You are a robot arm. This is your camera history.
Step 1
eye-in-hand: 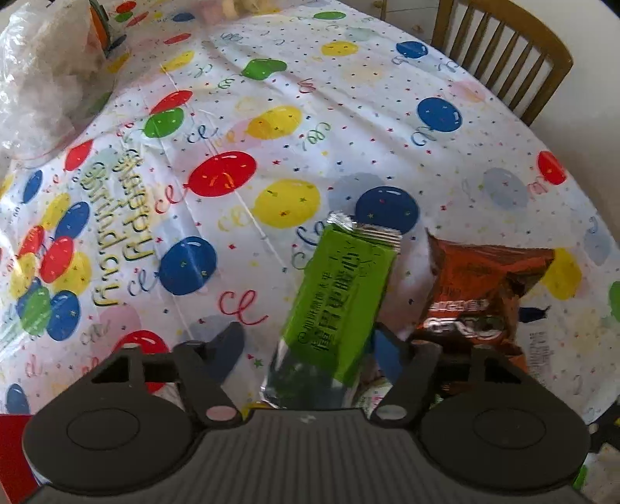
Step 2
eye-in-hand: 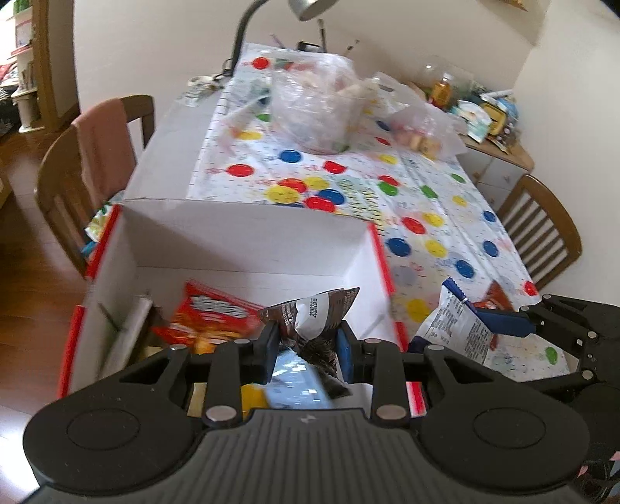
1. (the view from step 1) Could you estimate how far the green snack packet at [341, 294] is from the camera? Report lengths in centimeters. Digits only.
14.0
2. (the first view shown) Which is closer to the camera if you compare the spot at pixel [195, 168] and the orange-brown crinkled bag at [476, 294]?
orange-brown crinkled bag at [476, 294]
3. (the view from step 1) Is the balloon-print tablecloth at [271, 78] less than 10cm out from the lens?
No.
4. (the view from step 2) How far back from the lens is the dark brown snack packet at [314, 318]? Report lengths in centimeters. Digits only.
13.5
